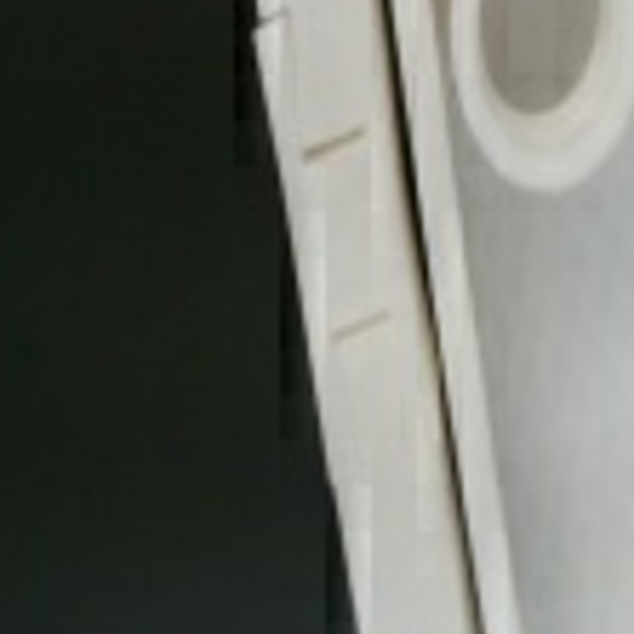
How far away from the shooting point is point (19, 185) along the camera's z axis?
20.6 cm

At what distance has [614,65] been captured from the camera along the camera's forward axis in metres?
0.163

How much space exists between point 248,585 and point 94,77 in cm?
7.5

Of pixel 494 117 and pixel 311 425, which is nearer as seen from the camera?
pixel 494 117

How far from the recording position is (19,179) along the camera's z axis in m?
0.206

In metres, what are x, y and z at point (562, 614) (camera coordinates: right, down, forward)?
(0.053, 0.036, 0.201)

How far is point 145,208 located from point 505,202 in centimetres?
8.0

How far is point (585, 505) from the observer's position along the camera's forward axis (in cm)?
19.7

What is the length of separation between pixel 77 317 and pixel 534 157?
0.107 metres

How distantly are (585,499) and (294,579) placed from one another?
0.065 m

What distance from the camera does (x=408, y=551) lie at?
0.575 ft

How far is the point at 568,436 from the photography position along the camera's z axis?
19.5 cm

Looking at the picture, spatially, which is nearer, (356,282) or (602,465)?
(356,282)

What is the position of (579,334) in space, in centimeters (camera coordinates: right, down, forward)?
(5.5, 0.2, 19.2)

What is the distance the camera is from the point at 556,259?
0.190 m

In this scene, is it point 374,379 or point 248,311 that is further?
point 248,311

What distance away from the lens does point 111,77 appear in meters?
0.200

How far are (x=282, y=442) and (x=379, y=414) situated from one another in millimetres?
40

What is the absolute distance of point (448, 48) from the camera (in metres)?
0.165

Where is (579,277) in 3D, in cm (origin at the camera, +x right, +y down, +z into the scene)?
(5.5, -0.5, 19.0)

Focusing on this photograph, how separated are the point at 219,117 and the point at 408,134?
49 mm
